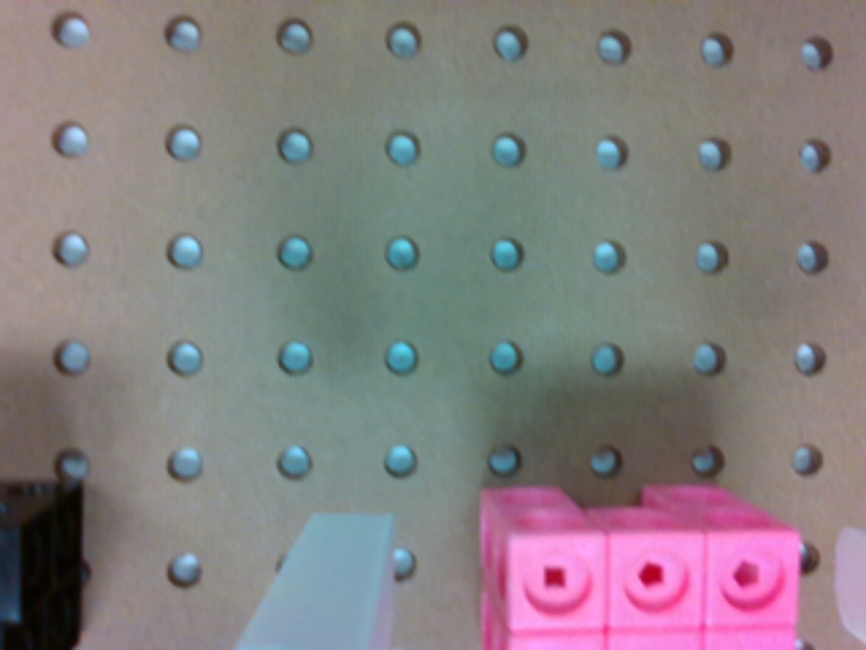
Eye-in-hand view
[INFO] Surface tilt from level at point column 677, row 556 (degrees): 4°
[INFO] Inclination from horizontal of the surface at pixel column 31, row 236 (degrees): 0°
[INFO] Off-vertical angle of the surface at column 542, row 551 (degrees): 89°
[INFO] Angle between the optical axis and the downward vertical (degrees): 5°
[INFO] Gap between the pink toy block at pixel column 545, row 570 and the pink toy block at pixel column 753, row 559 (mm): 21 millimetres
